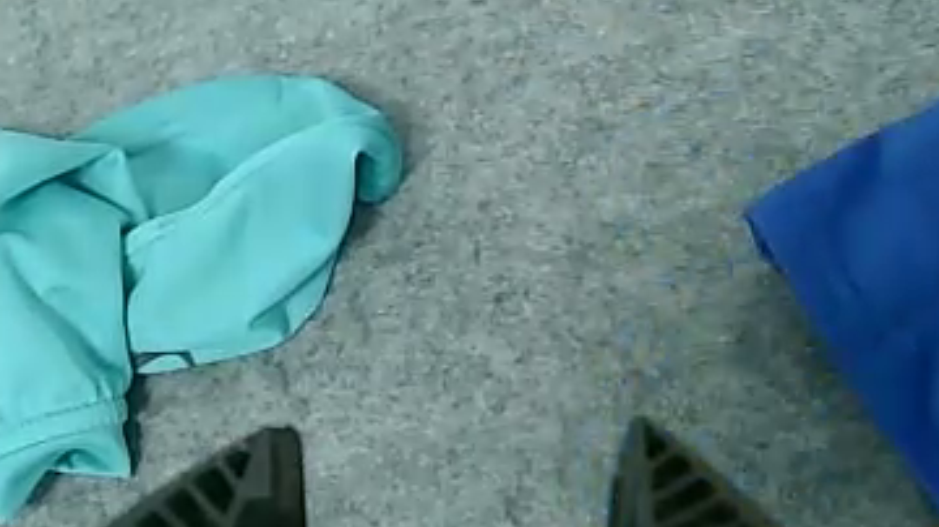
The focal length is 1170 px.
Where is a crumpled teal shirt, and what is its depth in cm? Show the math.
Location: (43, 290)
Edges: (22, 135), (76, 472)
Size in pixels = √((76 − 22)² + (472 − 135)²) = 341 px
Physical size ≈ 11.3 cm
Distance = focal length × physical size ÷ size in pixels = 1170 × 11.3 ÷ 341 = 38.8 cm
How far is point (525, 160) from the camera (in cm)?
39.3
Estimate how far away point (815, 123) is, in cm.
37.1
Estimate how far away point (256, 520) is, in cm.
11.9
